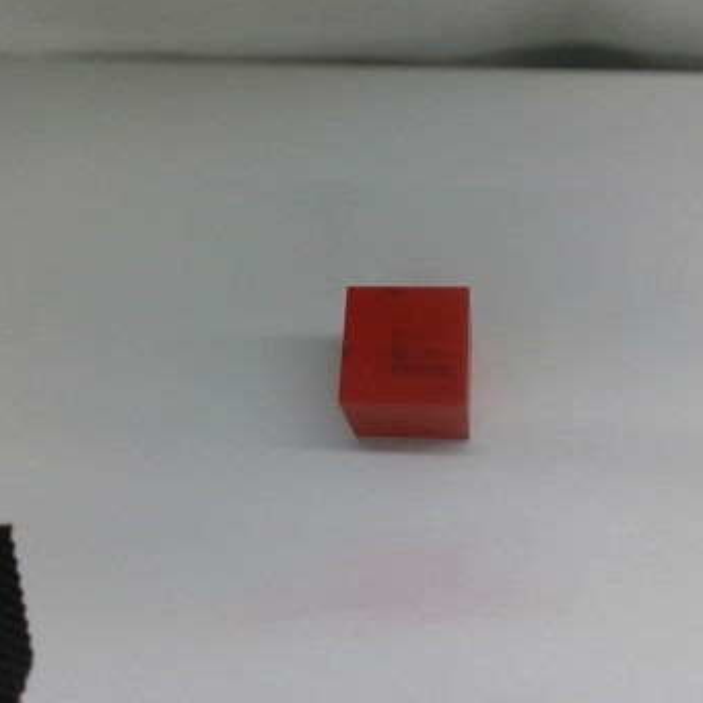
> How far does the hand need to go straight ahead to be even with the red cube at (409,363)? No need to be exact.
24 cm.
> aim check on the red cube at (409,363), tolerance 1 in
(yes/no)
No.
